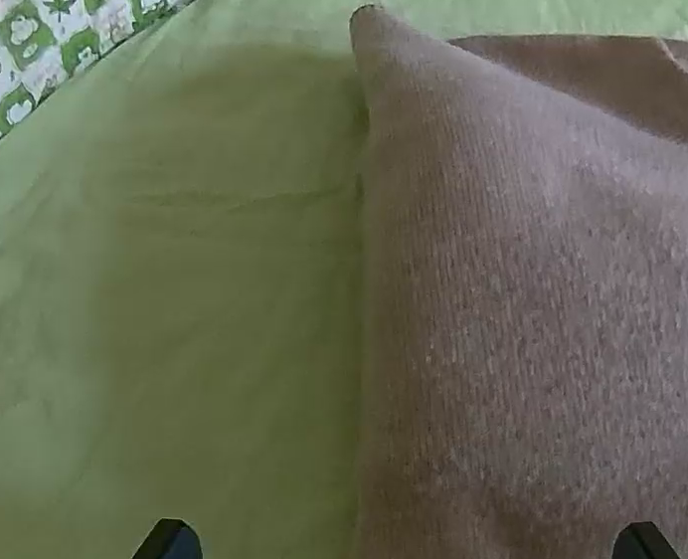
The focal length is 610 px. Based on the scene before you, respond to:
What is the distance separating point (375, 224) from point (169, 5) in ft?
1.188

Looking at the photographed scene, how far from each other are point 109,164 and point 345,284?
179 mm

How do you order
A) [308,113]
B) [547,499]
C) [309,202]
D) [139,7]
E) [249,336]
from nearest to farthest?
[547,499]
[249,336]
[309,202]
[308,113]
[139,7]

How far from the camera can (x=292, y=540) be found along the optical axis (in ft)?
0.616

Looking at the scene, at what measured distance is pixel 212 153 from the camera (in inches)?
13.48

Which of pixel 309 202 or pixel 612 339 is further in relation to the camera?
pixel 309 202

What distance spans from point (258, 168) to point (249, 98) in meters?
0.071

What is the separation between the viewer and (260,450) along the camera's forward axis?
212 millimetres

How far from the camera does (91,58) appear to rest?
0.432m

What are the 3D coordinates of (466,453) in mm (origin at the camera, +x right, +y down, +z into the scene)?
(33, 47, 160)

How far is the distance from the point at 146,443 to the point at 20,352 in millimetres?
89

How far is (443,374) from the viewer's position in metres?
0.171

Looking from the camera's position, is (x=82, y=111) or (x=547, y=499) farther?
(x=82, y=111)

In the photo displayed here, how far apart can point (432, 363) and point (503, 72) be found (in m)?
0.168

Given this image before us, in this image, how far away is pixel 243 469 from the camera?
20.7 cm

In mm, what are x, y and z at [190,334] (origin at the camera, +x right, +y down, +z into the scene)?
(-65, 22, 254)

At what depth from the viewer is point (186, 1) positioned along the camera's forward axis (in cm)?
47.4

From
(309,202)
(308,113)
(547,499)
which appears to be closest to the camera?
(547,499)

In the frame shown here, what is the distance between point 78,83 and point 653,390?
42.7 centimetres

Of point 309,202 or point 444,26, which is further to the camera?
point 444,26

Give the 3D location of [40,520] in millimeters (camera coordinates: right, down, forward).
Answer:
(-116, 85, 196)

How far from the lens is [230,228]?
0.298 m

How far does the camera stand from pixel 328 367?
236 mm
